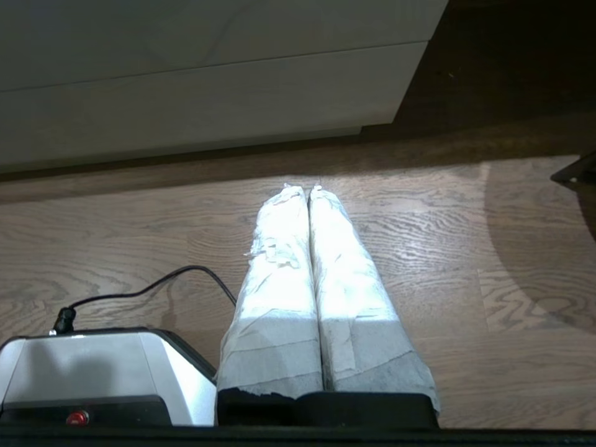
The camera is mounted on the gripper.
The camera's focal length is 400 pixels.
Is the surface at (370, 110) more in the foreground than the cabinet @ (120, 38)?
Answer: Nope.
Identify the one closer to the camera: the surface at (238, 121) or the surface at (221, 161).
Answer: surface at (238, 121)
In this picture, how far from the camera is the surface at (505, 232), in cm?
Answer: 86.8
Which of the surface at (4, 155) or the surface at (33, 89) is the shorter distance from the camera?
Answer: surface at (33, 89)
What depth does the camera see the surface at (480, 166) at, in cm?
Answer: 90.3
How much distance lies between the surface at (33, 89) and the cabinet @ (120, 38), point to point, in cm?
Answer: 19.5
